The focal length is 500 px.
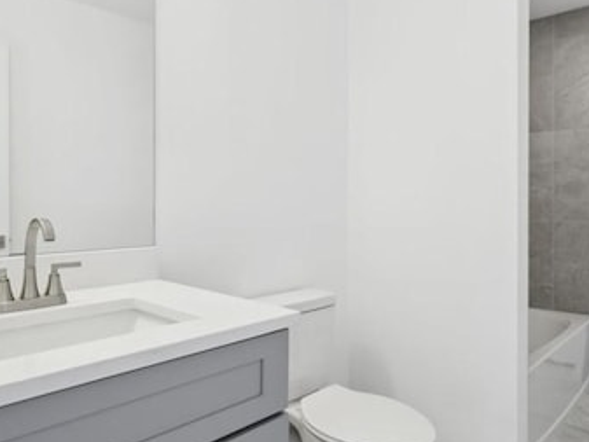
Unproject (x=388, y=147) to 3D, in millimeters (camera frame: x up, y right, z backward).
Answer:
(327, 426, -2177)

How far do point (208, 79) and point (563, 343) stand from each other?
217cm

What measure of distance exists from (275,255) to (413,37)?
109 cm

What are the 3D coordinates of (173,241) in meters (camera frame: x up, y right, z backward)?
(-0.07, -0.40, -1.71)

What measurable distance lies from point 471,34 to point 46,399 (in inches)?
70.8

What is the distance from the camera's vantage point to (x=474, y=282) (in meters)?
1.88

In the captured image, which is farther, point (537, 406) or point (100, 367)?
point (537, 406)

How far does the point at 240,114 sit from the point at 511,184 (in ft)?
3.41

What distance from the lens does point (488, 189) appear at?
183 centimetres

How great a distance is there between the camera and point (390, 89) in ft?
7.08

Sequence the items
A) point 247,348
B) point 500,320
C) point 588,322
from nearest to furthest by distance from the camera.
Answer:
point 247,348 → point 500,320 → point 588,322

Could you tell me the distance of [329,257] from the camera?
7.48 ft

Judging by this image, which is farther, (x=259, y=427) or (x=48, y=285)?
(x=48, y=285)

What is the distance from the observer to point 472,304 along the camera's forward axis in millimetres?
1893

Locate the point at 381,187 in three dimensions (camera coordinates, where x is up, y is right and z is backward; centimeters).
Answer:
(15, 40, -221)

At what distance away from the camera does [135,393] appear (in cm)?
90

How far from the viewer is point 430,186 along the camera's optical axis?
2.02m

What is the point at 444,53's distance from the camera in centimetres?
195

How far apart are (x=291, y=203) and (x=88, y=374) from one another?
135 centimetres

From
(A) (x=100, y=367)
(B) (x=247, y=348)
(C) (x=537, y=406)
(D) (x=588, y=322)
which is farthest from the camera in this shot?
(D) (x=588, y=322)

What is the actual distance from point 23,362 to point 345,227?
1.68 meters

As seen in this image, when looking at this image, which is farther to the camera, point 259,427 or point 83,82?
point 83,82

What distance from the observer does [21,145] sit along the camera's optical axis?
139 cm
